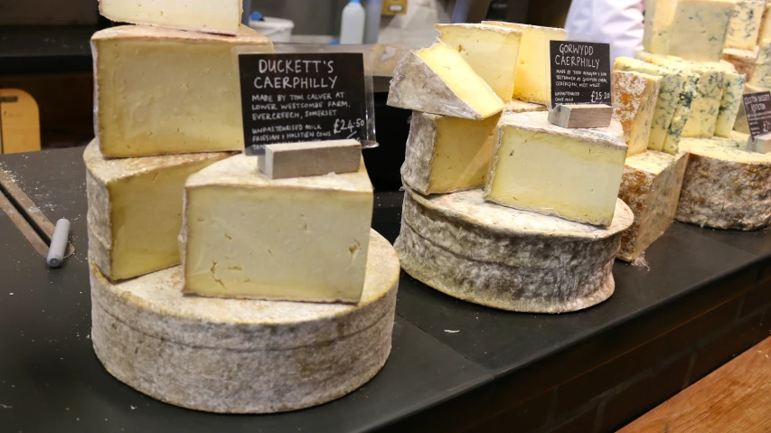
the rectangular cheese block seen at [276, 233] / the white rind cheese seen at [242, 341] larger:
the white rind cheese
